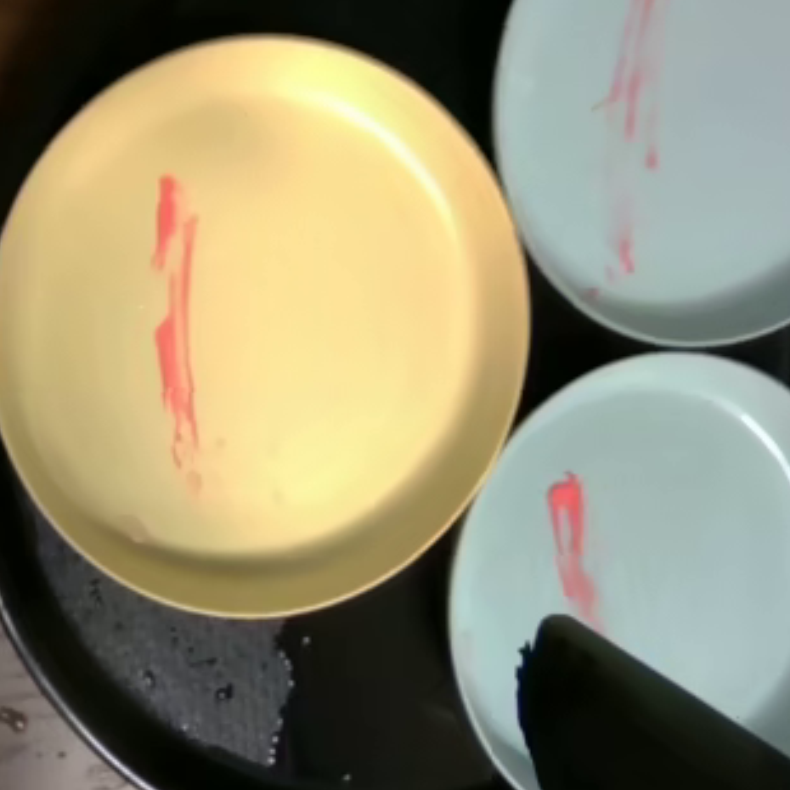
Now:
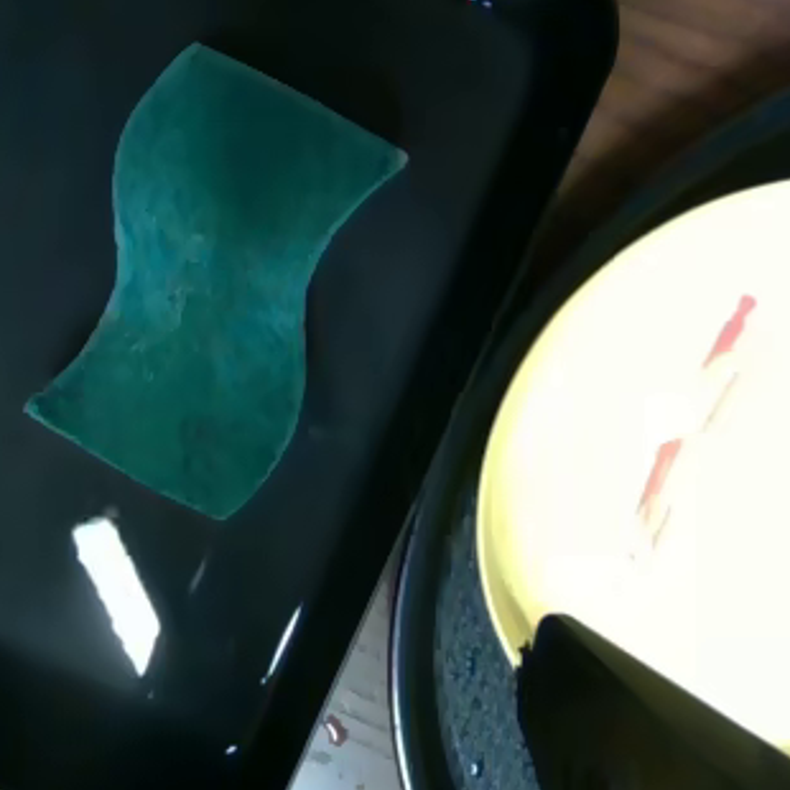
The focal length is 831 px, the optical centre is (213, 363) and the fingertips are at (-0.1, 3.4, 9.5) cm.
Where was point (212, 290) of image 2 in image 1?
out of view
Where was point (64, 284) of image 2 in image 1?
out of view
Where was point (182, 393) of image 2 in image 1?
out of view
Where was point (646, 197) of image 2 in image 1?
[24, 133]
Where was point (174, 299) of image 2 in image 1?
out of view
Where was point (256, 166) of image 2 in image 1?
out of view
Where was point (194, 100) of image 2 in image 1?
out of view
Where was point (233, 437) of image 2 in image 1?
out of view
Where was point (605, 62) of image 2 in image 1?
out of view
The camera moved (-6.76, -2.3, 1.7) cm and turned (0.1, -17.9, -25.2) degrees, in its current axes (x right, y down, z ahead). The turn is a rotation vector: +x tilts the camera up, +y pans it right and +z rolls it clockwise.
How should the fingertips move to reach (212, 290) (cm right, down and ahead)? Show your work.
Match in image 1: out of view, so can't triangulate
Estimated depth: about 22.9 cm
Right of the camera = (x - centre x) * depth / focal length = (212 - 213) * 22.9 / 831 = 0.0 cm
Down from the camera = (y - centre y) * depth / focal length = (290 - 363) * 22.9 / 831 = -2.0 cm
Offset = (right, down, depth) - fingertips = (0.0, -2.0, 22.9) - (-0.1, 3.4, 9.5) = (0.1, -5.4, 13.4) cm
Is that point where the fingertips would close? no
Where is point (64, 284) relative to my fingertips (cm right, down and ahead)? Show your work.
Match in image 1: out of view, so can't triangulate
Estimated depth: about 26.0 cm
Right of the camera = (x - centre x) * depth / focal length = (64 - 213) * 26.0 / 831 = -4.7 cm
Down from the camera = (y - centre y) * depth / focal length = (284 - 363) * 26.0 / 831 = -2.5 cm
Offset = (right, down, depth) - fingertips = (-4.7, -2.5, 26.0) - (-0.1, 3.4, 9.5) = (-4.6, -5.9, 16.5) cm
Is that point where the fingertips would close? no
